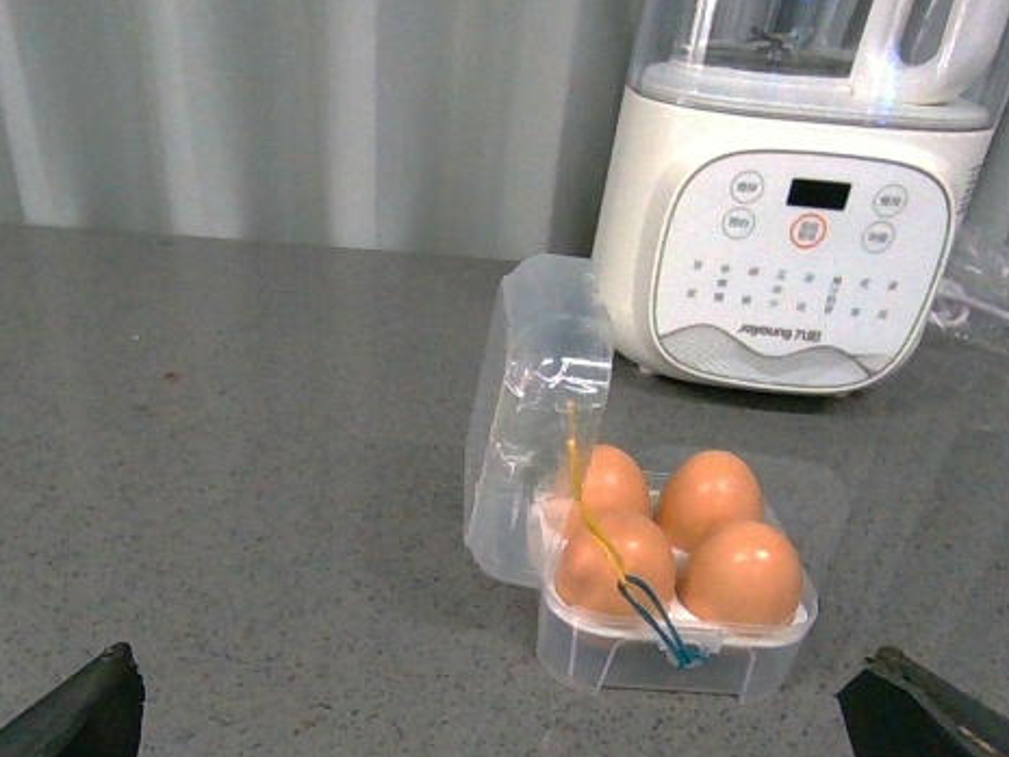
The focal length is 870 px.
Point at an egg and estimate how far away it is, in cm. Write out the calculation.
Location: (743, 580)
Edge pixels: (684, 572), (801, 572)
Size in the image = 801 - 684 = 117 px
Actual size ≈ 4.0 cm
Distance = focal length × actual size / size in the image = 870 × 4.0 / 117 = 29.7 cm
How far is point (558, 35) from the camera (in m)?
0.672
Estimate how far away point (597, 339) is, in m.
0.290
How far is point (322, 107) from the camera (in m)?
0.710
